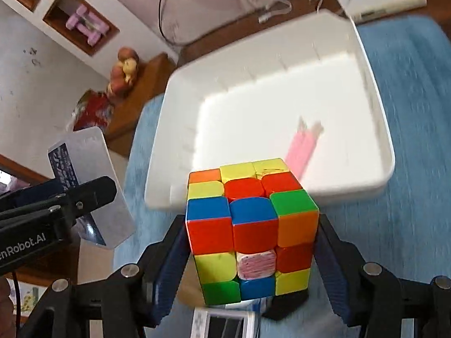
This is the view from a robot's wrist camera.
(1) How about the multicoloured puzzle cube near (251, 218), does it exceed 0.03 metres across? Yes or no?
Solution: Yes
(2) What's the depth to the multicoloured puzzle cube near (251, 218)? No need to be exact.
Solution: ~10 centimetres
